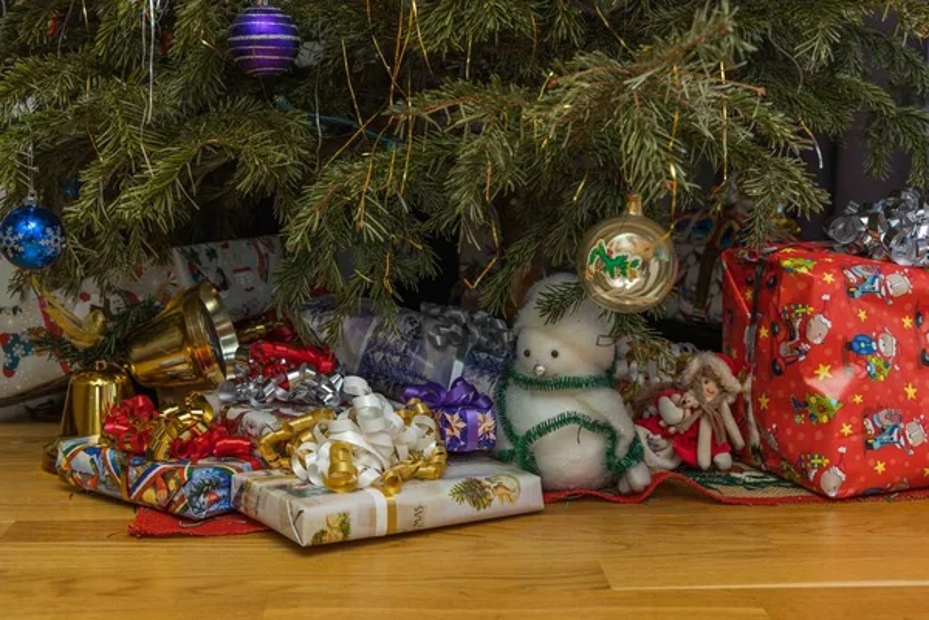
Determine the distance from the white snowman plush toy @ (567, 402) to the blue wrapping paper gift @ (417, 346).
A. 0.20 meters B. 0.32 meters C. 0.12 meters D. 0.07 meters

A. 0.20 meters

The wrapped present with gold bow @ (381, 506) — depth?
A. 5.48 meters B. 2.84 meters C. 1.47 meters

C. 1.47 meters

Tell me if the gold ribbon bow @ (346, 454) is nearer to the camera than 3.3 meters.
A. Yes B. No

A. Yes

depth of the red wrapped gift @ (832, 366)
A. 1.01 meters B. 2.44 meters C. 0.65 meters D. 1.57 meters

D. 1.57 meters

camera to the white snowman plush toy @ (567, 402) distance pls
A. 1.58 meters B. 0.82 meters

A. 1.58 meters

